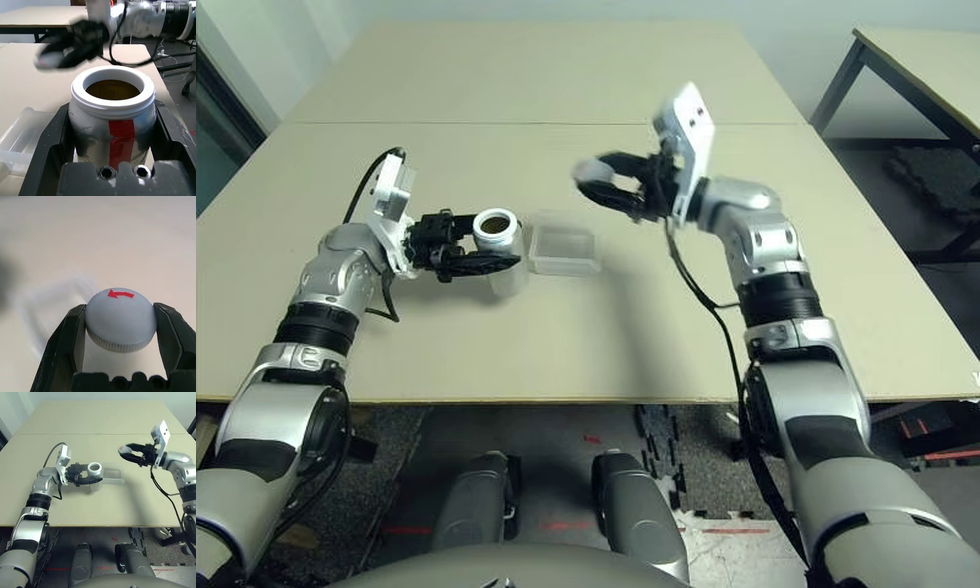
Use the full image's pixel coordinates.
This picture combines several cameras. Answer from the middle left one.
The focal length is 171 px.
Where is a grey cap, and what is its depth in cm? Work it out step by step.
Location: (121, 319)
Opposite edges: (86, 324), (154, 316)
Span in pixels = sqrt((154 - 86)^2 + (324 - 316)^2) = 68 px
Real span: about 4.9 cm
Distance = focal length * real span / span in pixels = 171 * 4.9 / 68 = 12.3 cm
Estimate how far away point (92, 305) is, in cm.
12.3
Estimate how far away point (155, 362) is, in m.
0.213
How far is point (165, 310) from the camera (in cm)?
11.3
